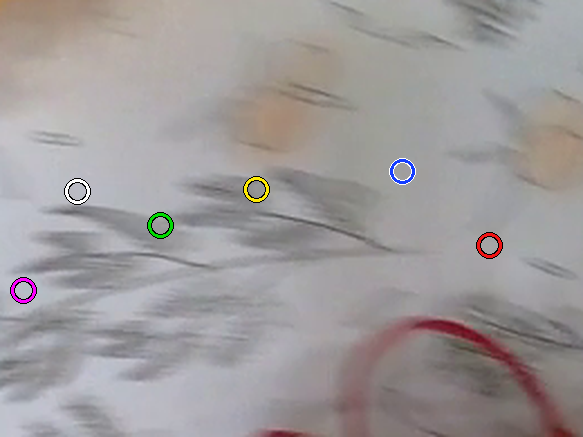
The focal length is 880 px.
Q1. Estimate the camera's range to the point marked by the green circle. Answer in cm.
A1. about 16.3 centimetres

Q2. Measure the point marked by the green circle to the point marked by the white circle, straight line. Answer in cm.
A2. about 1.9 centimetres

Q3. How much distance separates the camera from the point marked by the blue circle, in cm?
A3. about 15.2 centimetres

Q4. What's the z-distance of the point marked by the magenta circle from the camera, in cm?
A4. about 17.0 centimetres

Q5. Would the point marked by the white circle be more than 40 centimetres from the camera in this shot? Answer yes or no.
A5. no

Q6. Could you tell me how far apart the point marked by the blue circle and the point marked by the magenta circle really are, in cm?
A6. about 7.7 centimetres

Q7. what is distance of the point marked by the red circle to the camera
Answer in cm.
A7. about 14.8 centimetres

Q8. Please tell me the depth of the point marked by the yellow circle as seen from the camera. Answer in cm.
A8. about 15.9 centimetres

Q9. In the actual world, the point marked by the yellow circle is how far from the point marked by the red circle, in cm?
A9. about 4.1 centimetres

